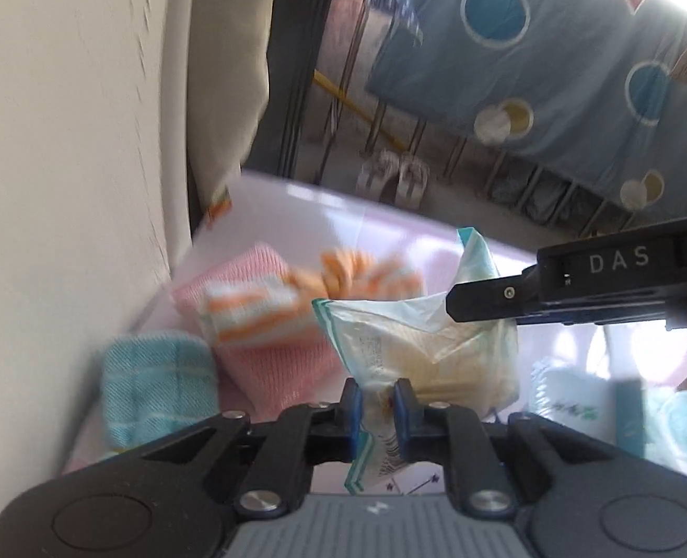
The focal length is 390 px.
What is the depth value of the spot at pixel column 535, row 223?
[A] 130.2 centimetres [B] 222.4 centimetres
[A] 130.2 centimetres
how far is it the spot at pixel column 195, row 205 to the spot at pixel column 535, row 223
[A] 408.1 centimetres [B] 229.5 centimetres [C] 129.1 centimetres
[C] 129.1 centimetres
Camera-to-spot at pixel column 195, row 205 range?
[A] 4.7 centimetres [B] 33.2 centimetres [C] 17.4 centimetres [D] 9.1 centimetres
[B] 33.2 centimetres
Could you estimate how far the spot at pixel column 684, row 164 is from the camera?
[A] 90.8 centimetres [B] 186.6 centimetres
[A] 90.8 centimetres
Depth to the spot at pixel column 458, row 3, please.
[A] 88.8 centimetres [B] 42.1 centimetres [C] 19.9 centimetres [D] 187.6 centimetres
[A] 88.8 centimetres
